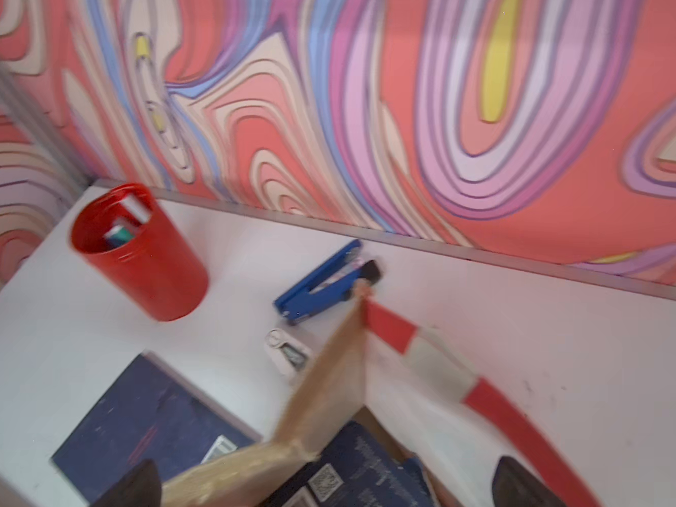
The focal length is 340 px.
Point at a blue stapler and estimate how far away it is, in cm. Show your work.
Pixel: (323, 288)
Edges: (285, 318), (359, 264)
Span in pixels = √((359 - 285)² + (318 - 264)²) = 92 px
Real span ≈ 12.8 cm
Depth = focal length · real span / span in pixels = 340 · 12.8 / 92 = 47.3 cm
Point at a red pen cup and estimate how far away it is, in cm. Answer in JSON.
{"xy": [154, 266], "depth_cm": 43.1}
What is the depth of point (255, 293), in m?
0.517
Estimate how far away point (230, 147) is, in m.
0.546
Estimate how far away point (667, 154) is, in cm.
34.8
